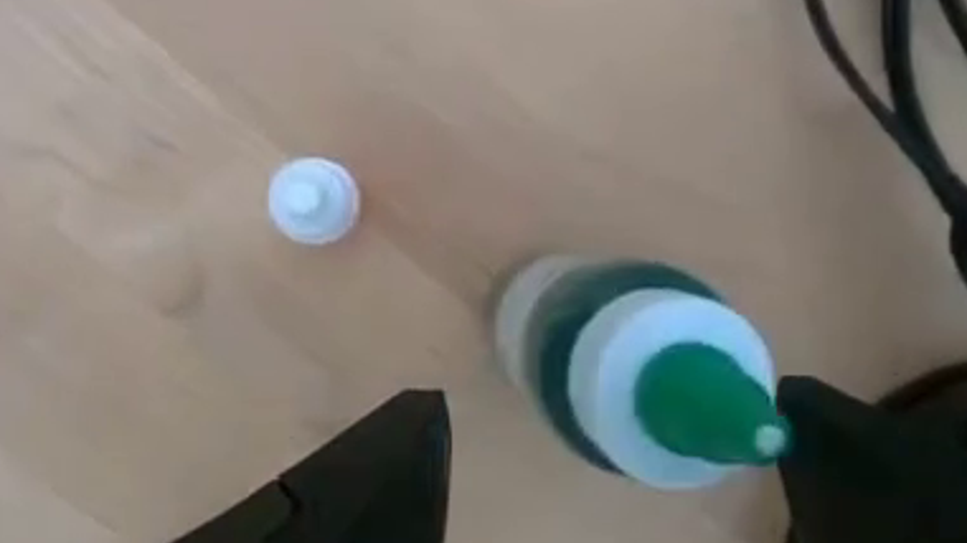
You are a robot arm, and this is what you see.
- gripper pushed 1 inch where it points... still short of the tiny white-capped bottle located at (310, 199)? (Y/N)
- Y
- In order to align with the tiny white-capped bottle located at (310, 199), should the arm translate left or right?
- Left.
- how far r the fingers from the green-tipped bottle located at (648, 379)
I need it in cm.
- Estimated at 0.6 centimetres.
